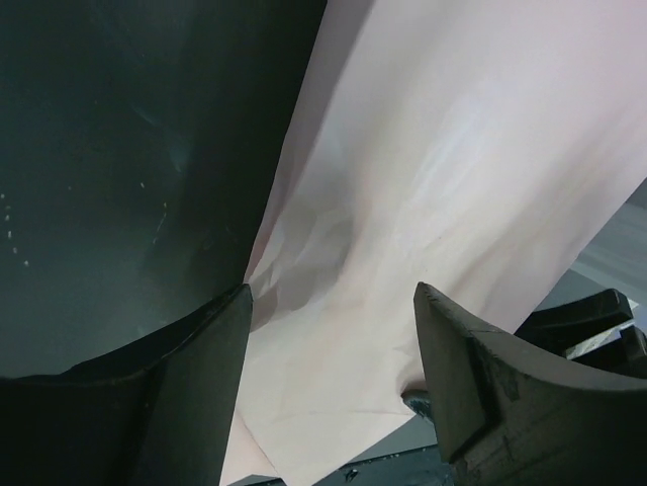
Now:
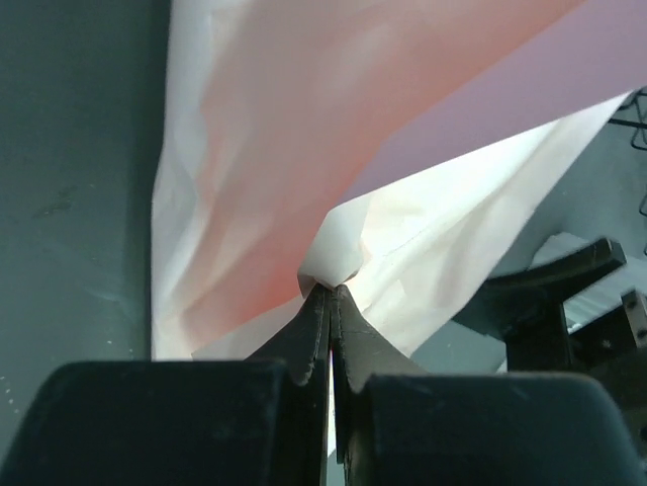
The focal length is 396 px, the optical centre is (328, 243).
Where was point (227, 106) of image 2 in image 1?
out of view
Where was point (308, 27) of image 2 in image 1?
out of view
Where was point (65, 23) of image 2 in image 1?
out of view
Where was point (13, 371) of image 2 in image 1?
[16, 189]
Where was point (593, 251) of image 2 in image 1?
moved
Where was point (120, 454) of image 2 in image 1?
on the gripper
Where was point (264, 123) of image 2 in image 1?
out of view
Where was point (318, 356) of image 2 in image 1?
on the gripper
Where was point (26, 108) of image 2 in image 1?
out of view
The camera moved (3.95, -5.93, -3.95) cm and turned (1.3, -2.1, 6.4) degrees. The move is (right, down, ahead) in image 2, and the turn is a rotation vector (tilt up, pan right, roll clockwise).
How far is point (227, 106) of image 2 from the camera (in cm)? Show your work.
Same point in image 1: out of view, so can't triangulate
Depth ≈ 17.6 cm
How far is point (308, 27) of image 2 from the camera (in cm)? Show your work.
Same point in image 1: out of view, so can't triangulate
Depth ≈ 17.3 cm
